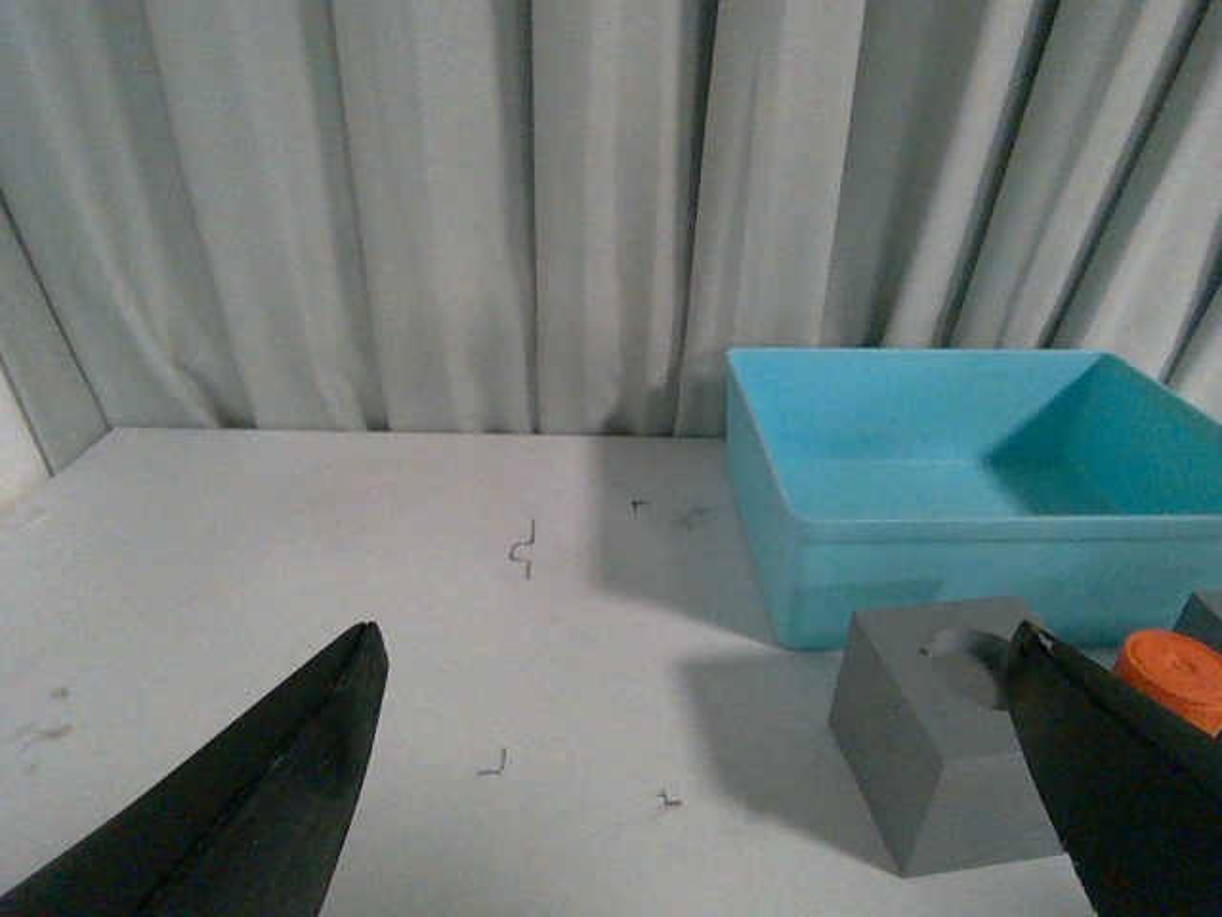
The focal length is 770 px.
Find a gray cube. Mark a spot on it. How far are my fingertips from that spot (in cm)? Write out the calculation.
Where the fingertips would meet: pixel (677, 630), depth: about 10.2 cm
Gray cube: pixel (923, 730), depth: about 31.1 cm
Forward = object depth - fingertip depth = 31.1 - 10.2 = 20.9 cm
Right of the fingertips: about 12.0 cm
Down from the fingertips: about 8.6 cm
Total distance = sqrt(forward^2 + right^2 + down^2) = sqrt(20.9^2 + 12.0^2 + 8.6^2) = 25.6 cm
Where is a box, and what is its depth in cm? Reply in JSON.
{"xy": [1051, 478], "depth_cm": 63.0}
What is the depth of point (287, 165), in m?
0.537
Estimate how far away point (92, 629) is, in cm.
46.8
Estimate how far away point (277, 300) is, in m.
0.595
